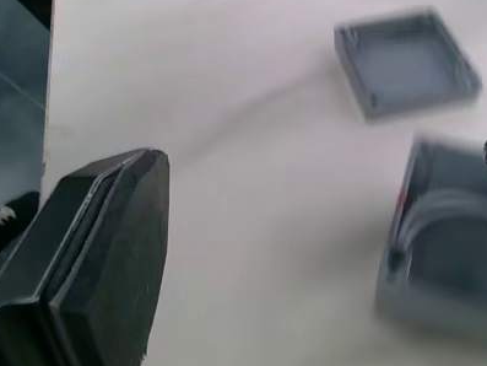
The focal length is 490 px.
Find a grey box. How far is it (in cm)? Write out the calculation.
Position in the image: (404, 63)
Endpoints: (347, 74), (460, 52)
Size in pixels = sqrt((460 - 347)**2 + (74 - 52)**2) = 115 px
Real size ~ 7.2 cm
Distance from the camera = focal length * real size / size in pixels = 490 * 7.2 / 115 = 30.7 cm
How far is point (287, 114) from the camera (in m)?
0.290
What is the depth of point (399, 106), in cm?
27.9
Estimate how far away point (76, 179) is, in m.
0.074
